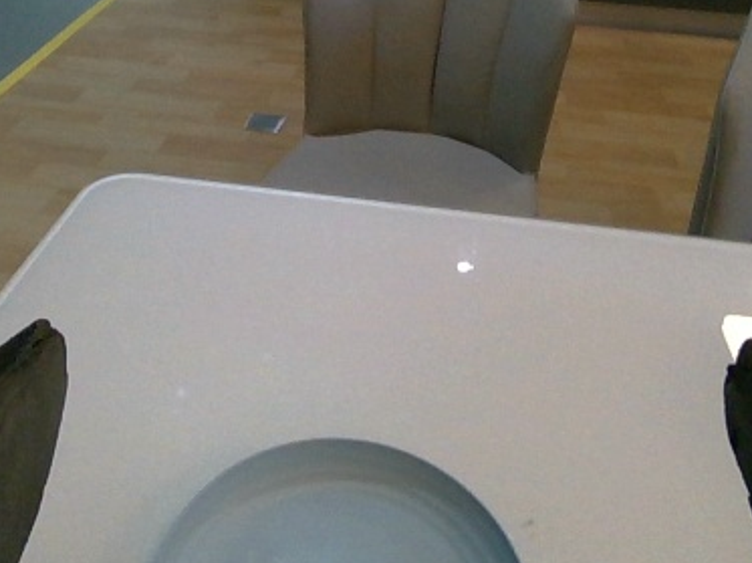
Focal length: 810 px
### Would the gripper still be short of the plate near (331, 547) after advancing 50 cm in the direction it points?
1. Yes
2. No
2. No

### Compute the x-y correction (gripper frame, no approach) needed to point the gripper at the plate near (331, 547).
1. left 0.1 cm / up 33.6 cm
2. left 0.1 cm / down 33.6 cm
2. left 0.1 cm / down 33.6 cm

